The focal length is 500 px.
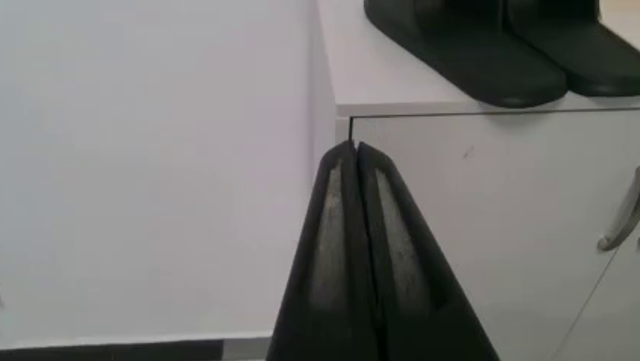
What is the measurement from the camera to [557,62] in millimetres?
313

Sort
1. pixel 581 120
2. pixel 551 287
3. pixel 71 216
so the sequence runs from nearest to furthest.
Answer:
pixel 581 120 → pixel 551 287 → pixel 71 216

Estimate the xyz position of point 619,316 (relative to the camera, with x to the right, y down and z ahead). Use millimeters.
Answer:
(287, 131, 475)

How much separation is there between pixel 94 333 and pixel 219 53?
21.57 inches

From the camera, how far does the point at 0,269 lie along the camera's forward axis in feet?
2.302

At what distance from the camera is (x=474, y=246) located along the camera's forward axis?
0.382m

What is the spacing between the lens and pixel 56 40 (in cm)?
50.9

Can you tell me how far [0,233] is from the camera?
65.9 cm

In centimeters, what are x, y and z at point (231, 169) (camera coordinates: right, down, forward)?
(-11.3, -1.4, 62.7)

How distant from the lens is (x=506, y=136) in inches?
12.45

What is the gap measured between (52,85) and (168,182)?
17.4 centimetres

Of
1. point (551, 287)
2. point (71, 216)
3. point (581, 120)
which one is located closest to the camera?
point (581, 120)

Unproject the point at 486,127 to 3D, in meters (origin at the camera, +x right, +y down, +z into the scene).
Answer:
(0.103, -0.033, 0.309)

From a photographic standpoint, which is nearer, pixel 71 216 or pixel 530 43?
pixel 530 43

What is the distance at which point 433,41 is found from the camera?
0.332m

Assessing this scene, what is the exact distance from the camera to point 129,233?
0.679 m

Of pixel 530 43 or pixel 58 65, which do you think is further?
pixel 58 65

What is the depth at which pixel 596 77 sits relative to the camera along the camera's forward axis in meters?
0.298

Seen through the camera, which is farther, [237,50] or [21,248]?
[21,248]

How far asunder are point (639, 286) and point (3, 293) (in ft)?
2.694

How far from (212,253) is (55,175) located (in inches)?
9.09

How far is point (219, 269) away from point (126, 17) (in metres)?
0.386

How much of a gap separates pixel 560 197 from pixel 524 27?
4.87 inches
